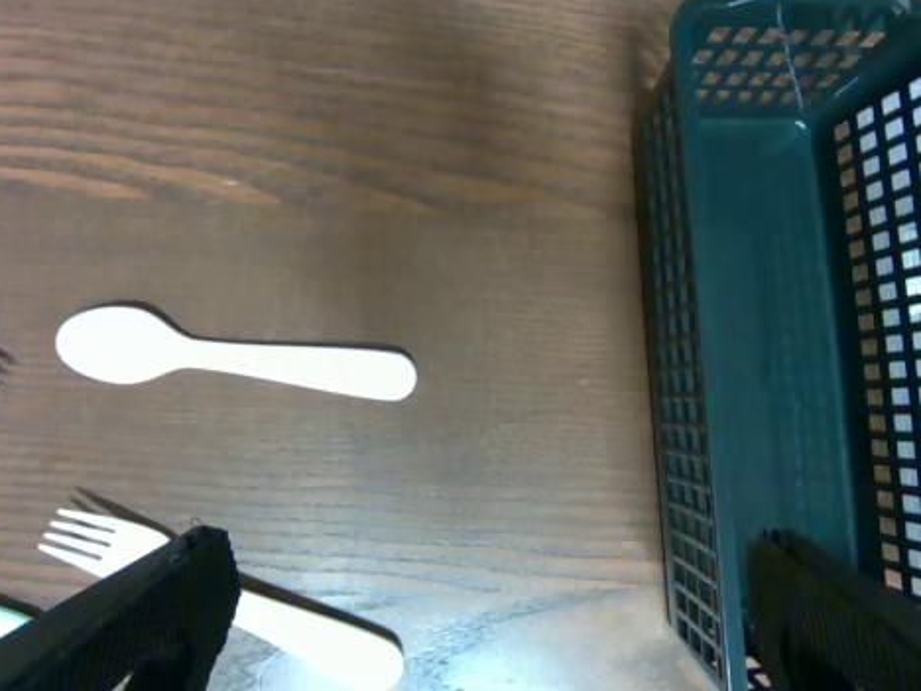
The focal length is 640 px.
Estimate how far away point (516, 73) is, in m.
0.328
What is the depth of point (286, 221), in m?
0.304
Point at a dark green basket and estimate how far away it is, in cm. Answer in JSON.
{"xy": [831, 382], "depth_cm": 32.8}
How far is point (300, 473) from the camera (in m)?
0.293
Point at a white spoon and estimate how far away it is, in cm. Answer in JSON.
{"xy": [119, 345], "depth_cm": 28.7}
